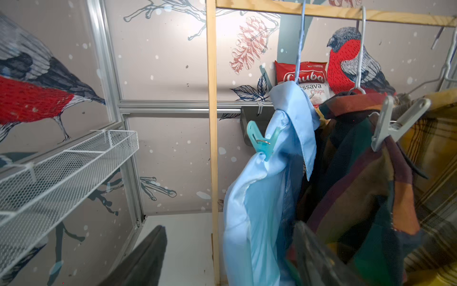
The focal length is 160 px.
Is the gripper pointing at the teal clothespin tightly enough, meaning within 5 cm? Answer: Yes.
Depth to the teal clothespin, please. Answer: 15.7 cm.
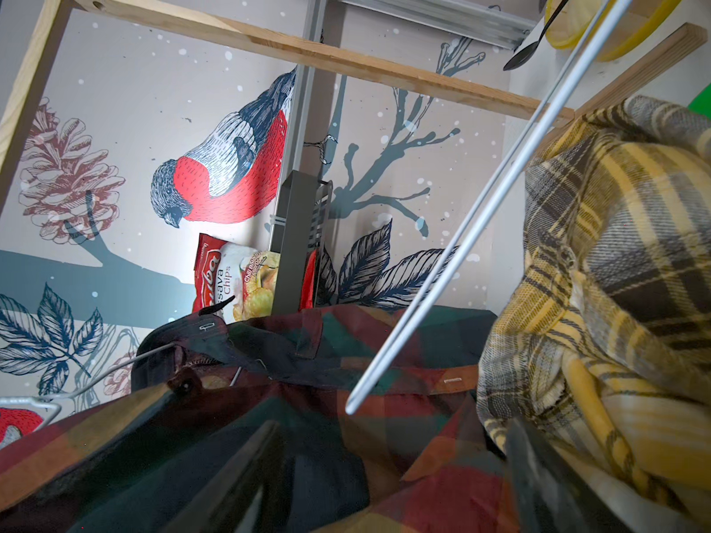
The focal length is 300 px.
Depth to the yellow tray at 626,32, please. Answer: 32.5 cm.
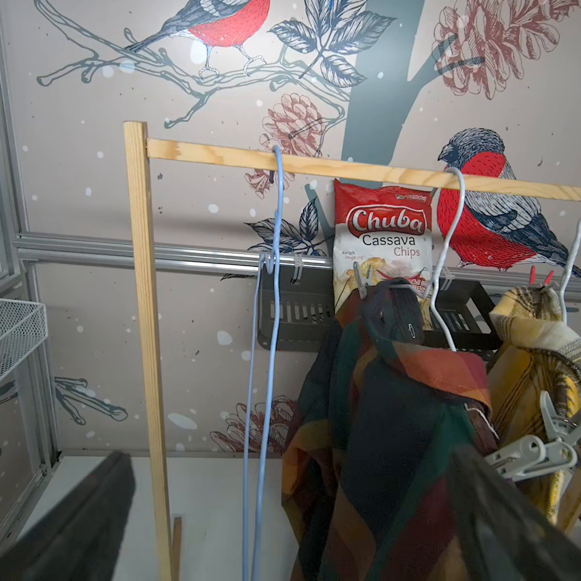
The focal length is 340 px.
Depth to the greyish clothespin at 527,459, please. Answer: 19.3 cm.
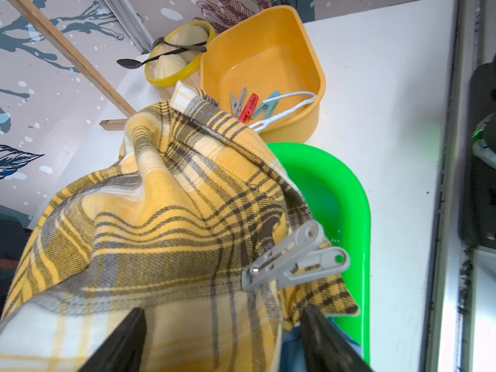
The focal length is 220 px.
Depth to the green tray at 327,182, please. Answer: 17.7 cm.
